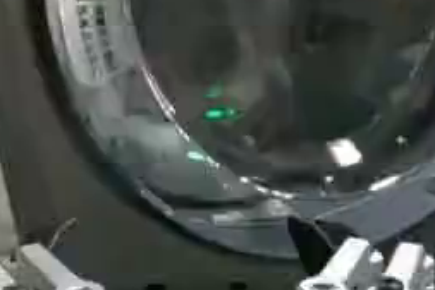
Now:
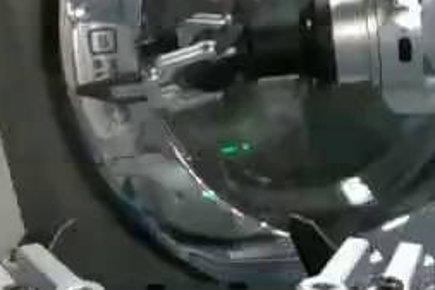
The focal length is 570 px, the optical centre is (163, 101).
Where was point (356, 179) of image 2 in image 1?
[345, 141]
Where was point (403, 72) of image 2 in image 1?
moved
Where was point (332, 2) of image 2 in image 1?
moved
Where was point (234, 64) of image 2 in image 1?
moved
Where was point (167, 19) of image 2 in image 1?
out of view
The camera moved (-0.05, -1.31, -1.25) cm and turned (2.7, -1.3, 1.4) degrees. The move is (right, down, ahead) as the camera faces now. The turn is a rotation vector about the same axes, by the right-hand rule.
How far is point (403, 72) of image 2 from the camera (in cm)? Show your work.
In image 1: it moved, so can't triangulate
Depth ≈ 38.1 cm
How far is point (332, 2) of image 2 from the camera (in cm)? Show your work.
In image 1: it moved, so can't triangulate
Depth ≈ 39.3 cm
